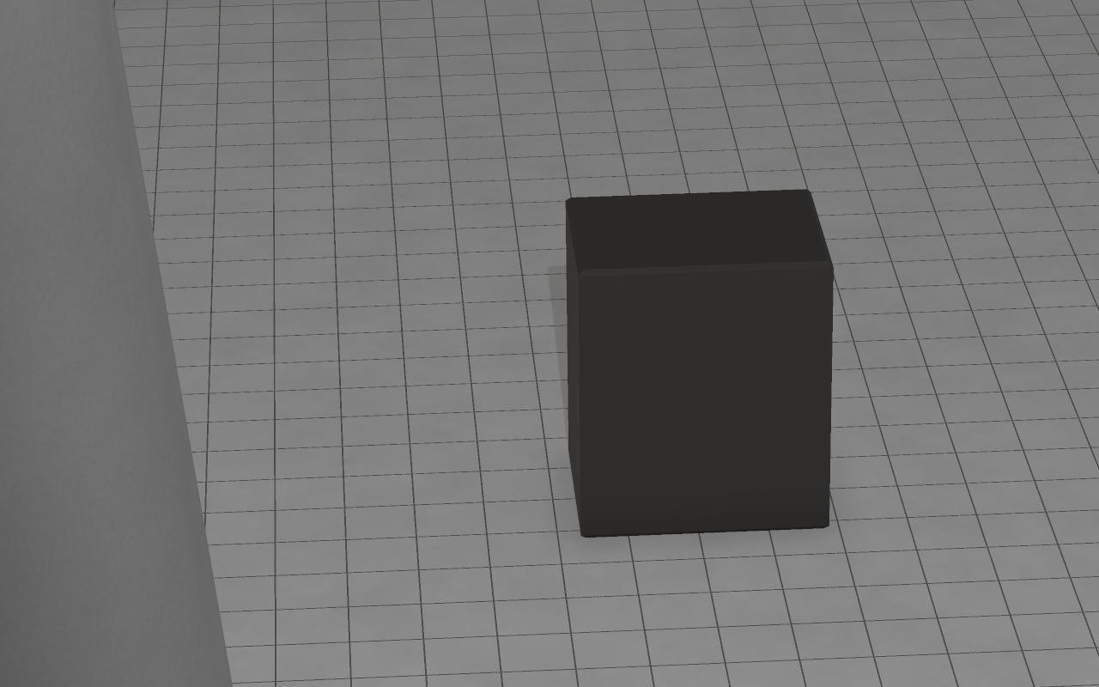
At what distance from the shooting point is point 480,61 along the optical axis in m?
4.18

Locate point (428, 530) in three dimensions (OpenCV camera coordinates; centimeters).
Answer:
(-9.4, 14.5, 326.2)

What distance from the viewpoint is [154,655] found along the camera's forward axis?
60.8cm

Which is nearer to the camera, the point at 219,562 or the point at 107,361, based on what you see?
the point at 107,361

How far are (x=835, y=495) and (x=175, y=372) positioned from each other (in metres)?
2.71

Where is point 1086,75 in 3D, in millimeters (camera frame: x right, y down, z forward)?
(526, -263, 4123)

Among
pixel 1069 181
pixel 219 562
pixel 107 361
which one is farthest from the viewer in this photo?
pixel 1069 181

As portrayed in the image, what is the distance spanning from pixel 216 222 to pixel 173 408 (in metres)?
3.22

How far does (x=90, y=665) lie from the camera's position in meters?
0.60

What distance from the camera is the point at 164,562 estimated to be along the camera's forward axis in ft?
1.99

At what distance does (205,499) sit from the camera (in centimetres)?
331.5

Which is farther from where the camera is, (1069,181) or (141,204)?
(1069,181)

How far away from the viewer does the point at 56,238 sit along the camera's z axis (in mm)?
570

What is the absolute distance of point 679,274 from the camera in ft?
10.35

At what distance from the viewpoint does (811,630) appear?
310.8cm

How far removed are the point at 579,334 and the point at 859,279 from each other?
0.57 meters

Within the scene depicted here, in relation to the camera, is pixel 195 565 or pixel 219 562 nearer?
pixel 195 565

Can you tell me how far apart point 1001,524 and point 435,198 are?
0.80 meters

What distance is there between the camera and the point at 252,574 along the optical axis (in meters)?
3.20

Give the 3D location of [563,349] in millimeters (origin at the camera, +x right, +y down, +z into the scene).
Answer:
(12, 5, 3559)

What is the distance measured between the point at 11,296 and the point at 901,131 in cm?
345.6

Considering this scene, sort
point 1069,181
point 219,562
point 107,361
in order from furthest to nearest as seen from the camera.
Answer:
point 1069,181 → point 219,562 → point 107,361

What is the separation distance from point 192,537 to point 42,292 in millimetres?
60
